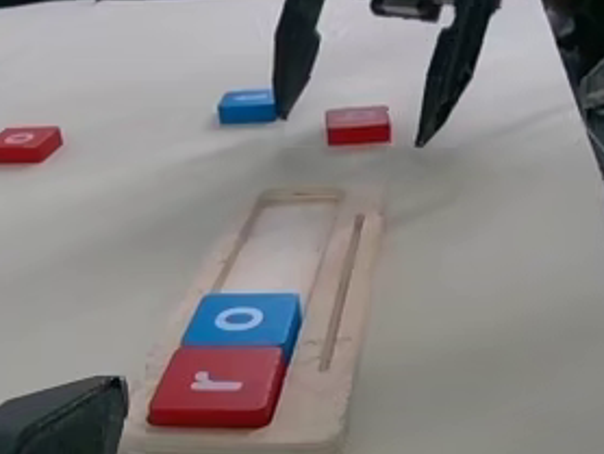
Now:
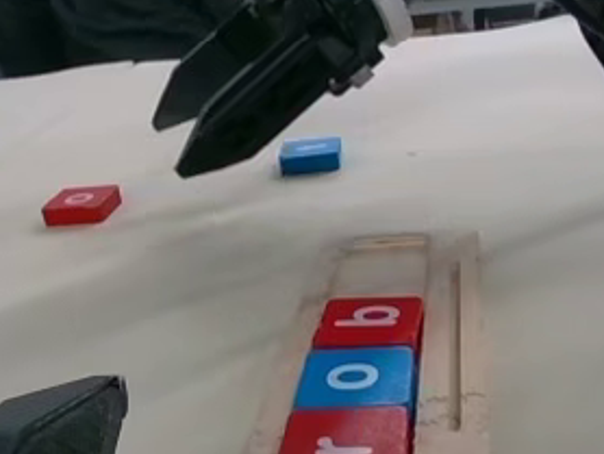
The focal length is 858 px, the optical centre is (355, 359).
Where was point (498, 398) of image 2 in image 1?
[375, 344]
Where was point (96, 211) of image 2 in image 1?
[35, 152]
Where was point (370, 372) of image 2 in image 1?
[256, 315]
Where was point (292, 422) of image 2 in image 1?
[176, 357]
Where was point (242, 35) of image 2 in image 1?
moved
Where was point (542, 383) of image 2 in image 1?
[417, 331]
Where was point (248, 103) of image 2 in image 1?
moved
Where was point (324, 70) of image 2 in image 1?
moved
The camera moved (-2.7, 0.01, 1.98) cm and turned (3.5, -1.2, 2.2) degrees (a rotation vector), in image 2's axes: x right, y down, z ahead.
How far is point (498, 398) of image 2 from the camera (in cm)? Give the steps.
In image 1: (375, 344)
Lens distortion: small
Without the rotation = (375, 344) rotated by (-3.5, 1.2, -2.2) degrees = (393, 395)
Disparity in x = 393 - 498 = -105 px
Pixels from centre = 393 - 355 = 38 px
Depth = (focal length * move right - pixels from centre * move ahead) / disparity = (858 * (-2.7) - 38 * 1.98) / (-105) = (-2316.6 - 75.24) / (-105) = -2391.84 / (-105) = 22.8 cm
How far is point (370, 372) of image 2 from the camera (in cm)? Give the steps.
In image 1: (256, 315)
Lens distortion: small
Without the rotation = (256, 315) rotated by (-3.5, 1.2, -2.2) degrees = (274, 371)
Disparity in x = 274 - 370 = -96 px
Pixels from centre = 274 - 355 = -81 px
Depth = (focal length * move right - pixels from centre * move ahead) / disparity = (858 * (-2.7) - (-81) * 1.98) / (-96) = (-2316.6 - (-160.38)) / (-96) = -2156.22 / (-96) = 22.5 cm
